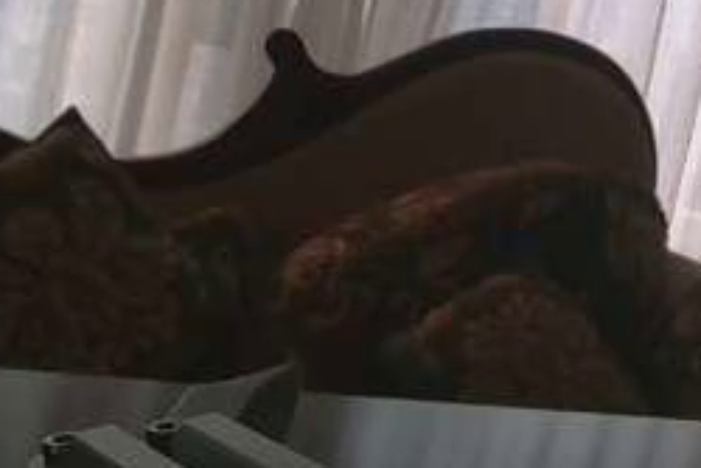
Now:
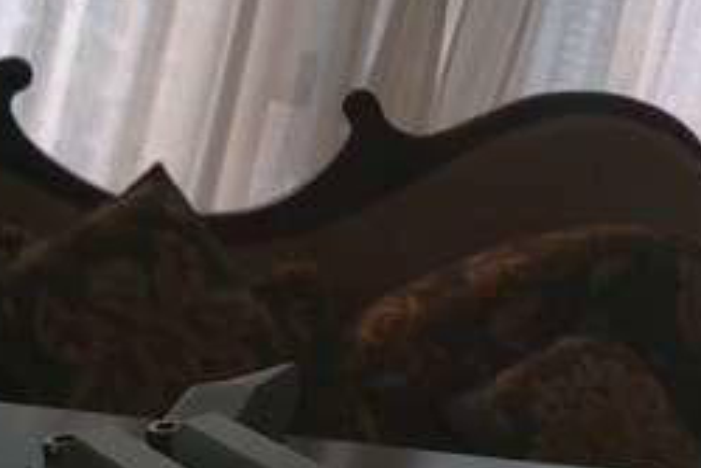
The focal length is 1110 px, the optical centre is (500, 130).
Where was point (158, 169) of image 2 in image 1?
[72, 114]
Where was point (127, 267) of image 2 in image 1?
[42, 215]
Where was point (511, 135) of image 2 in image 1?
[438, 74]
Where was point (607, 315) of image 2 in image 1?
[536, 253]
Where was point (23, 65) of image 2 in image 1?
out of view
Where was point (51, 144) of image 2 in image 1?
out of view
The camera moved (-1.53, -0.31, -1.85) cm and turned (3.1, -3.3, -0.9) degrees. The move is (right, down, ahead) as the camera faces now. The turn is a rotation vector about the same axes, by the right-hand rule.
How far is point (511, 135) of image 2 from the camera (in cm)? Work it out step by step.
Match in image 1: (438, 74)
Lens distortion: small
Without the rotation = (438, 74) rotated by (-3.1, 3.3, 0.9) degrees = (502, 134)
Disparity in x = 502 − 511 = -9 px, too small to triangulate
Depth by eye ≈ 197.2 cm
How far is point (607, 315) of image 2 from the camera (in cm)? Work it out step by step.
Match in image 1: (536, 253)
Lens distortion: small
Without the rotation = (536, 253) rotated by (-3.1, 3.3, 0.9) degrees = (598, 316)
Disparity in x = 598 − 607 = -9 px, too small to triangulate
Depth by eye ≈ 175.7 cm
